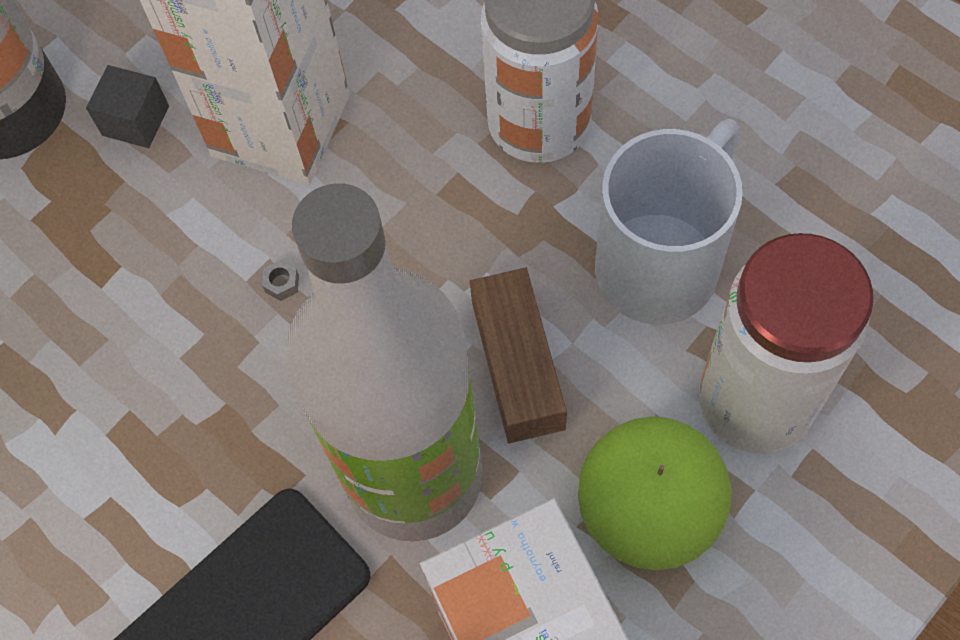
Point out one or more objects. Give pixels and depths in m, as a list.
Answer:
- bottle (382, 373): 0.506 m
- mug (667, 210): 0.761 m

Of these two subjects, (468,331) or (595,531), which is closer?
(595,531)

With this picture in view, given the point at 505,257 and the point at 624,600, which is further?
the point at 505,257

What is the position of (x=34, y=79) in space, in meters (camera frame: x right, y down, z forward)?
(-0.265, -0.143, 0.772)

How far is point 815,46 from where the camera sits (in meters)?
0.814

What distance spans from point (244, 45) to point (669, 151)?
0.231 meters

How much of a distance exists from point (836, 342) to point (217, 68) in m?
0.351

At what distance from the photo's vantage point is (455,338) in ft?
1.757

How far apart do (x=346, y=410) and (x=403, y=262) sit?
0.836 ft

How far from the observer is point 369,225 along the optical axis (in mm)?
438

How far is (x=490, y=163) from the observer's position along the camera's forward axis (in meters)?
0.790

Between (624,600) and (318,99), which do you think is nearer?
(624,600)

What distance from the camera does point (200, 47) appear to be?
2.227 feet

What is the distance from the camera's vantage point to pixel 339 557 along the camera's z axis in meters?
0.691

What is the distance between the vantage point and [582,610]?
55.0cm

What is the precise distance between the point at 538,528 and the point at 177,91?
1.341ft

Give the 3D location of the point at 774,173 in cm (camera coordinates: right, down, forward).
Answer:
(17.7, -8.8, 78.0)

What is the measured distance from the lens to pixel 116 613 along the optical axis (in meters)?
0.692
